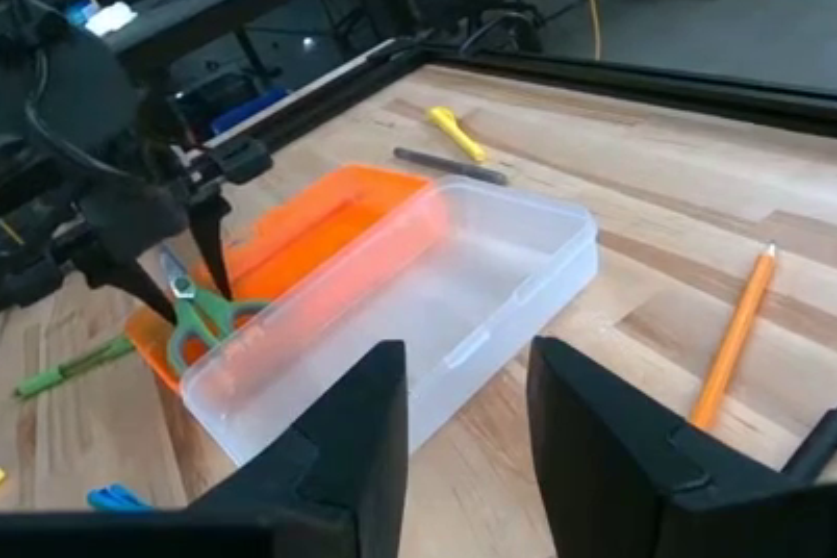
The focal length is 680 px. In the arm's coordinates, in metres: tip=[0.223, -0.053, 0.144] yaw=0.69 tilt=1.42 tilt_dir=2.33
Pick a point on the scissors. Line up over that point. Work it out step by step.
Scissors: pixel (205, 309)
Where the gripper would land: below the picture
Error right in the picture ≈ -0.201 m
Error up in the picture ≈ 0.275 m
Picture right, in the arm's axes = (cos(yaw), sin(yaw)) = (cos(0.69), sin(0.69)) = (0.771, 0.637)
Picture up, in the arm's axes = (-sin(yaw), cos(yaw)) = (-0.637, 0.771)
Move = error right × picture right + error up × picture up = -0.201 × (0.771, 0.637) + 0.275 × (-0.637, 0.771) = (-0.330, 0.084) m
Target = tip + move = (0.223, -0.053) + (-0.330, 0.084) = (-0.107, 0.031) m
Distance to move = √((-0.330)² + 0.084²) = 0.341 m
Lined up to begin with (within 0.02 m)? 0.341 ≥ 0.02, so no
